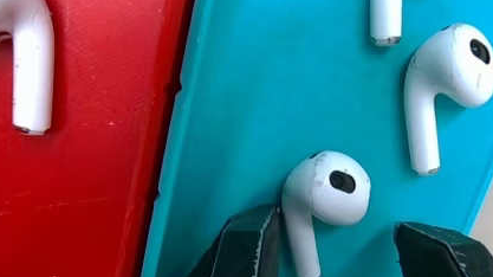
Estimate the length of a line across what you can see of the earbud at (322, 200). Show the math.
Actual size ≈ 2.3 cm
Edges: (289, 245), (353, 158)
Size in pixels = √((353 − 289)² + (245 − 158)²) = 108 px
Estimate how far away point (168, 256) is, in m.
0.093
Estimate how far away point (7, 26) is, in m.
0.070
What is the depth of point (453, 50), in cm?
8.4
